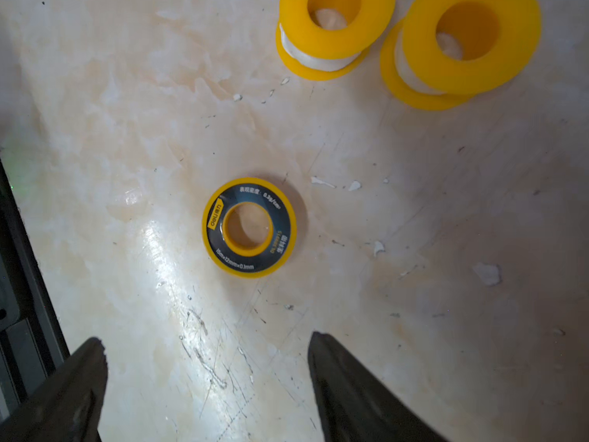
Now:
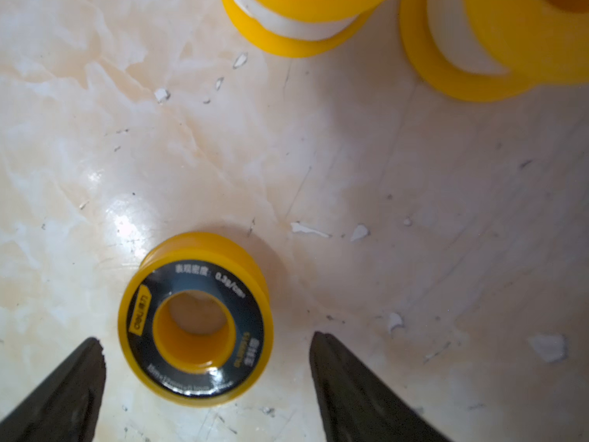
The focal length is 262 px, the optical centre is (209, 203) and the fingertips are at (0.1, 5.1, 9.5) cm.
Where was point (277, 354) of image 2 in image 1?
[298, 263]
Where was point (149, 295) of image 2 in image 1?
[222, 204]
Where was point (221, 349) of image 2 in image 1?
[262, 244]
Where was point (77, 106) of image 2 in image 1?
[187, 101]
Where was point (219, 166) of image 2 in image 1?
[268, 140]
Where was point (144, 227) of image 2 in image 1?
[217, 174]
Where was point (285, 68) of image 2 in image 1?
[311, 86]
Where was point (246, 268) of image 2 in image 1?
[281, 193]
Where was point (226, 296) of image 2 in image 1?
[269, 207]
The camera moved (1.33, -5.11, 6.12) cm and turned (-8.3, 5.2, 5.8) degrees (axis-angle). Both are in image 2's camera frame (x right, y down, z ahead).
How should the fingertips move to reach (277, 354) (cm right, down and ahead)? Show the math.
Same point in image 1: (298, 263)
Lens distortion: small
Without the rotation = (298, 263) rotated by (8.3, -5.2, -5.8) degrees = (274, 215)
Disparity in y = 215 − 354 = -139 px
Pixels from centre = 215 − 203 = 12 px
Depth = (focal length × move down − pixels from centre × move ahead) ÷ disparity = (262 × (-5.11) − 12 × 6.12) ÷ (-139) = (-1338.82 − 73.44) ÷ (-139) = -1412.26 ÷ (-139) = 10.2 cm
Right of the camera ≈ 2.6 cm
Down from the camera ≈ 5.5 cm
Offset = (right, down, depth) − fingertips = (2.6, 5.5, 10.2) − (0.1, 5.1, 9.5) = (2.5, 0.4, 0.7) cm
Between the fingers? maybe
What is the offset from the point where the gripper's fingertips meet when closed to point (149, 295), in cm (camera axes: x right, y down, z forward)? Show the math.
Same point in image 1: (222, 204)
Lens distortion: small
Without the rotation = (222, 204) rotated by (8.3, -5.2, -5.8) degrees = (196, 166)
Disparity in y = 166 − 295 = -129 px
Pixels from centre = 166 − 203 = -37 px
Depth = (focal length × move down − pixels from centre × move ahead) ÷ disparity = (262 × (-5.11) − (-37) × 6.12) ÷ (-129) = (-1338.82 − (-226.44)) ÷ (-129) = -1112.38 ÷ (-129) = 8.6 cm
Right of the camera ≈ -2.0 cm
Down from the camera ≈ 2.8 cm
Offset = (right, down, depth) − fingertips = (-2.0, 2.8, 8.6) − (0.1, 5.1, 9.5) = (-2.1, -2.3, -0.9) cm
Between the fingers? no
